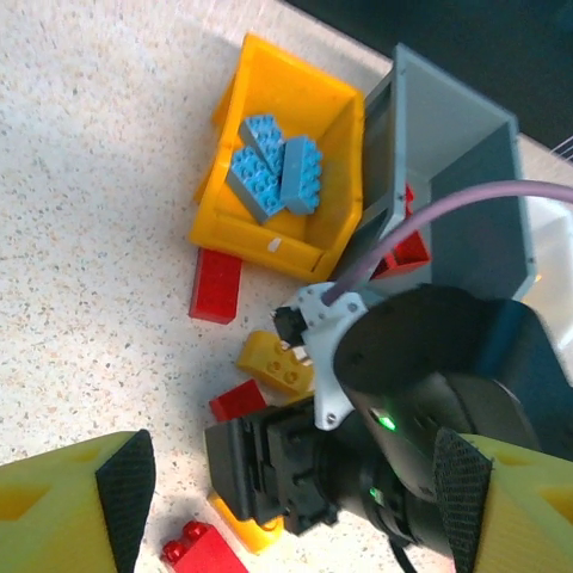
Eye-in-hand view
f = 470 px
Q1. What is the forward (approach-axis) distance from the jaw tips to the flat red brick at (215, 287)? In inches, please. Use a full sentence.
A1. Moving straight along its axis, the tool tip reaches the level of the flat red brick at (215, 287) after 9.7 inches.

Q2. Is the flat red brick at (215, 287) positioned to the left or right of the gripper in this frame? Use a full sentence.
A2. For alignment with the flat red brick at (215, 287), the direction of travel is left.

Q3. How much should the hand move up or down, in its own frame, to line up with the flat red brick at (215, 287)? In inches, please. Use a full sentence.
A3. For the arm to point straight at the flat red brick at (215, 287), its up/down shift in the tool frame is 3.5 inches down.

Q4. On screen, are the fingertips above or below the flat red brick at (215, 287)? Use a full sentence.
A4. In the photo, the fingertips are below the flat red brick at (215, 287).

